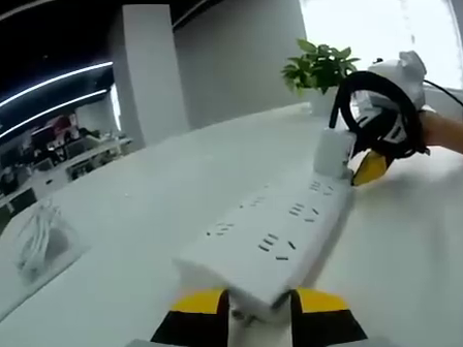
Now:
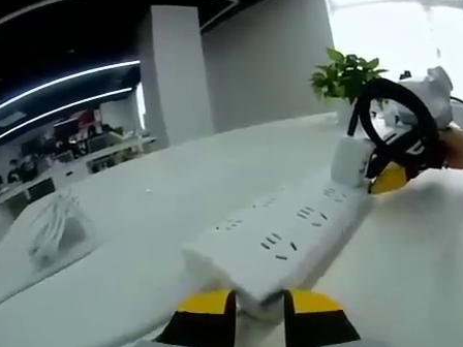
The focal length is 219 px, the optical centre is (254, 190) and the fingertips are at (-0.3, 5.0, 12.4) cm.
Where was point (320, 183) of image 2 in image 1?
[304, 177]
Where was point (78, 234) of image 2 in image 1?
[61, 244]
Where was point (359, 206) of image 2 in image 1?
[346, 197]
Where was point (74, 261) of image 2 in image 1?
[61, 272]
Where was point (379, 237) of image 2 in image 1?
[368, 228]
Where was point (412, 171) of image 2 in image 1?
[391, 159]
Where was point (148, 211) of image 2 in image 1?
[127, 213]
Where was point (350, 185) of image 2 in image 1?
[334, 177]
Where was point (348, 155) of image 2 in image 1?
[331, 147]
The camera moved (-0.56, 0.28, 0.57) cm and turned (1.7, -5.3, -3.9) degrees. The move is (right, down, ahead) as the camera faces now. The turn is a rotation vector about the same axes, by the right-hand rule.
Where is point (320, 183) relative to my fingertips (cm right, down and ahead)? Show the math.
In image 1: (304, 177)
Lens distortion: small
With the camera's turn undone = (304, 177) rotated by (-1.7, 5.3, 3.9) degrees = (326, 187)
Shift in x = 326 - 320 = 6 px, too small to triangulate
Depth: about 22.9 cm
Right of the camera: about 7.2 cm
Down from the camera: about -0.7 cm
Offset = (right, down, depth) - fingertips = (7.2, -0.7, 22.9) - (-0.3, 5.0, 12.4) = (7.5, -5.7, 10.5) cm
Between the fingers? no
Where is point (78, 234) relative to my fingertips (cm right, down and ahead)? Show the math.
In image 1: (61, 244)
Lens distortion: too large to triangulate
Depth: about 22.6 cm
Right of the camera: about -24.5 cm
Down from the camera: about 6.2 cm
Offset = (right, down, depth) - fingertips = (-24.5, 6.2, 22.6) - (-0.3, 5.0, 12.4) = (-24.2, 1.2, 10.2) cm
Between the fingers? no
